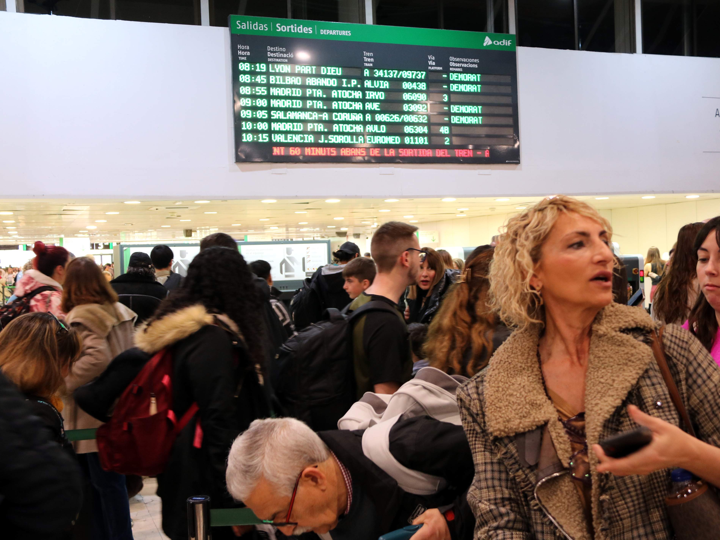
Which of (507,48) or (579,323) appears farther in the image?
(507,48)

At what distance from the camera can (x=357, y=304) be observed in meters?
3.13

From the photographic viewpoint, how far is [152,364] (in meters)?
2.38

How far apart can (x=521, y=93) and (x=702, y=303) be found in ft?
19.6

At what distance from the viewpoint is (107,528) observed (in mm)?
3449

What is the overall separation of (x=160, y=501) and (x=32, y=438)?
333cm

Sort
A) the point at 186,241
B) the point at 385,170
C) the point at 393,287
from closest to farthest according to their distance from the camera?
the point at 393,287
the point at 385,170
the point at 186,241

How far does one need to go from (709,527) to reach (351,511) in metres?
0.89

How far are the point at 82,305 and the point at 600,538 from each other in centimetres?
313

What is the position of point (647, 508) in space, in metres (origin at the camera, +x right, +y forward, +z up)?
(0.61, 1.31, -0.51)

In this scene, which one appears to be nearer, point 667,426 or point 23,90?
point 667,426

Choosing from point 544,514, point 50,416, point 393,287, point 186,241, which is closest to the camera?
point 544,514

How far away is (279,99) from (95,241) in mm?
14086

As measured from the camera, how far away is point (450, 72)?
748 cm

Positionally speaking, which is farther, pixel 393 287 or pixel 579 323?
pixel 393 287

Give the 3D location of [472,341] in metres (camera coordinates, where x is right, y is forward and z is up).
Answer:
(0.41, 2.24, -0.26)

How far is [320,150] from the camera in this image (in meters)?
7.08

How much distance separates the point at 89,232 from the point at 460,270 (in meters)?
11.2

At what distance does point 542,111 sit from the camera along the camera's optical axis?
7935 millimetres

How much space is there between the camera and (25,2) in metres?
6.99

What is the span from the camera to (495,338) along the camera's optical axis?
2.24 m

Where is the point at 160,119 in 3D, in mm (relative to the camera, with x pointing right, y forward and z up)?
(-2163, 6660, 1639)

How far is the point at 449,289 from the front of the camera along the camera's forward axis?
8.16 ft
